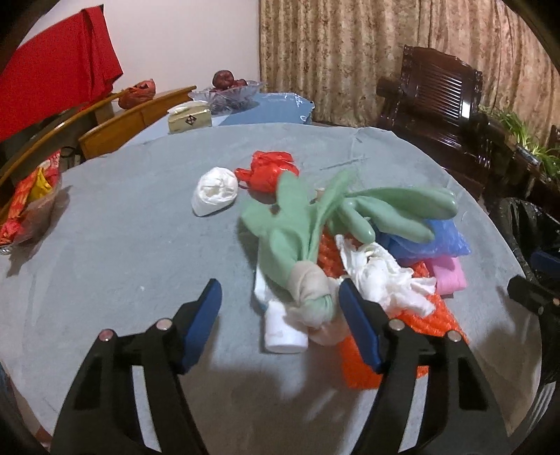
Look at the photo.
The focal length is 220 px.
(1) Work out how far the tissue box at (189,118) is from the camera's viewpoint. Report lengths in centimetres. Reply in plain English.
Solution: The z-distance from the camera to the tissue box at (189,118) is 47.1 cm.
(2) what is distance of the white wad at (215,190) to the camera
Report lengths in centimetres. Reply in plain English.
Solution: The white wad at (215,190) sits 23.5 cm from the camera.
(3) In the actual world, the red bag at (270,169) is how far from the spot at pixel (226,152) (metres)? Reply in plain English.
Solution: The Euclidean distance from the red bag at (270,169) to the spot at pixel (226,152) measures 0.174 m.
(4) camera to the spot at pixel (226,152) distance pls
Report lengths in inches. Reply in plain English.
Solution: The camera sees the spot at pixel (226,152) at a depth of 14.7 in.
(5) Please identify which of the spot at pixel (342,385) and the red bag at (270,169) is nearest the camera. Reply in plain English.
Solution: Comparing the spot at pixel (342,385) with the red bag at (270,169), the nearer to the camera is the spot at pixel (342,385).
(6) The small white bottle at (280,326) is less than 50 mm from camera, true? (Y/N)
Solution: N.
